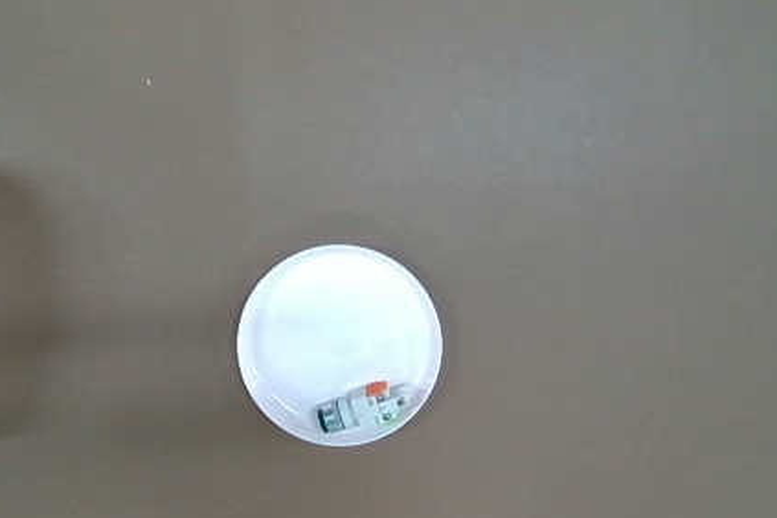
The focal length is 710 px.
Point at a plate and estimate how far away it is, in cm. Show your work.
Location: (338, 320)
Opposite edges: (237, 345), (441, 345)
Span in pixels = 441 - 237 = 204 px
True span ≈ 18.5 cm
Distance from the camera = focal length · true span / span in pixels = 710 · 18.5 / 204 = 64.4 cm
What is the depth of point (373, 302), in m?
0.650
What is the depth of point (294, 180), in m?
0.642
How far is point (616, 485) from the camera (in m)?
0.670
